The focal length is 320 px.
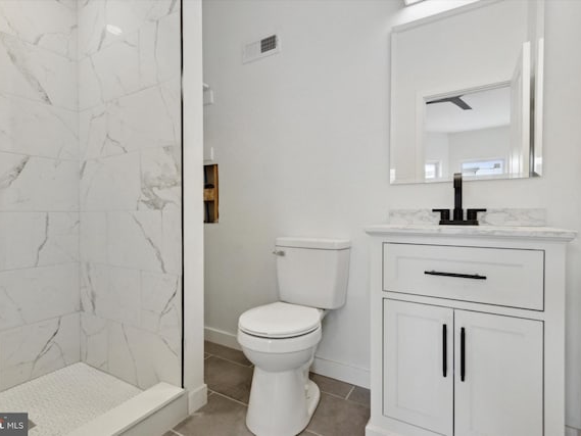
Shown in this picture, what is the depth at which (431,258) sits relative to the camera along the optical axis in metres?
1.28

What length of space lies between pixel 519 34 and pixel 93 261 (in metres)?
2.52

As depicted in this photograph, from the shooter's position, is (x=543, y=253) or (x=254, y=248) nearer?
(x=543, y=253)

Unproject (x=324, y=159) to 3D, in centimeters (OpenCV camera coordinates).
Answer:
(20, -35, 195)

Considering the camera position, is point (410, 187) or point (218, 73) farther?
point (218, 73)

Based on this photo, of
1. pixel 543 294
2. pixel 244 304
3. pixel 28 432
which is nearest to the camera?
pixel 543 294

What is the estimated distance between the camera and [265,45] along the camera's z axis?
7.05 feet

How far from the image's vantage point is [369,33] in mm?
1791

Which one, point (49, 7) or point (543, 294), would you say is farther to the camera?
point (49, 7)

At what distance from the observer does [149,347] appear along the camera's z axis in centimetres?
165

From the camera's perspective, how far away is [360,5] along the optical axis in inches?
71.3

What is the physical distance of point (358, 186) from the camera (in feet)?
6.05

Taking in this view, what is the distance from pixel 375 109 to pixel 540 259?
42.4 inches

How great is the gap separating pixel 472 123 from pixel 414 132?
26 centimetres

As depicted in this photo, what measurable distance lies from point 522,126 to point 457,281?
0.83 m

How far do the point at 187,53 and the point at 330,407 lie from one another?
6.26ft

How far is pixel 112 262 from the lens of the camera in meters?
1.79

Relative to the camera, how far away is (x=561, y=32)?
4.60ft

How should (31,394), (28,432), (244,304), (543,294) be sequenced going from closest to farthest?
1. (543,294)
2. (28,432)
3. (31,394)
4. (244,304)

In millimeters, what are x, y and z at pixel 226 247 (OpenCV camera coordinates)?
(-485, 223, 2388)

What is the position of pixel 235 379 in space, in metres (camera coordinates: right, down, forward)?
(-0.33, 0.97, 1.91)

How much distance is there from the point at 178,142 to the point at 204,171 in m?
0.95

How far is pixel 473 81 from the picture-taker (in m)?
1.57
